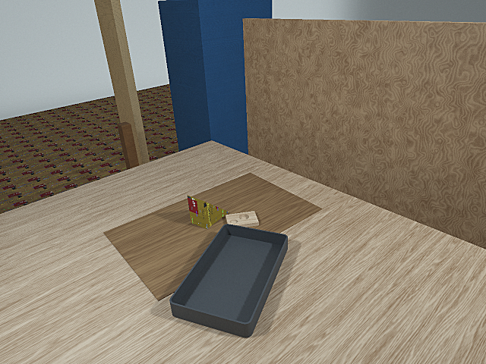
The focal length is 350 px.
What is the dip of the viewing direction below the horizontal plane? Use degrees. 28 degrees
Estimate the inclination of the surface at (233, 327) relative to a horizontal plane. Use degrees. 90 degrees
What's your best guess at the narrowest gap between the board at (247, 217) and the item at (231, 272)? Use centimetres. 2 cm
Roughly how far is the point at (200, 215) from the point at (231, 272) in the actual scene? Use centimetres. 18 cm
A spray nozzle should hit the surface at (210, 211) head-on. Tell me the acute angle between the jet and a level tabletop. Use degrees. 0 degrees
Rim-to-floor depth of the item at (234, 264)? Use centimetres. 3 cm
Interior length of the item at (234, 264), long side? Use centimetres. 23 cm
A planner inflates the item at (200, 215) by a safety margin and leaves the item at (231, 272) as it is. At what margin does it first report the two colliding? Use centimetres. 5 cm
